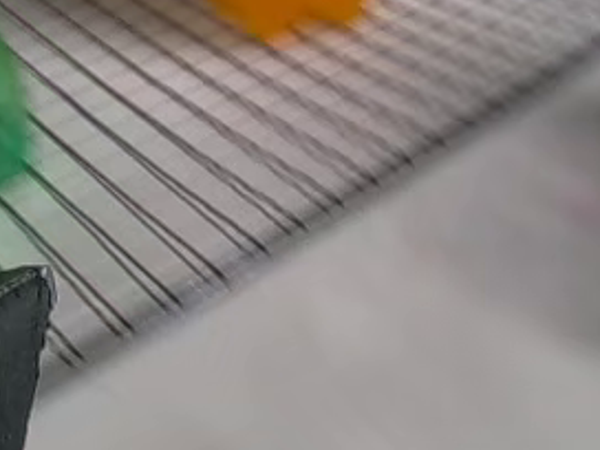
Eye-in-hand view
Please identify which of point 473,268 and point 287,422 is nearest the camera. Point 287,422.
Please identify which of point 100,250 and point 241,142 is nearest the camera. Point 100,250.
Please identify which of point 126,76 and point 548,193 is nearest the camera. Point 548,193.
What distance is point 18,106 from the camera at in m? 0.228 m.
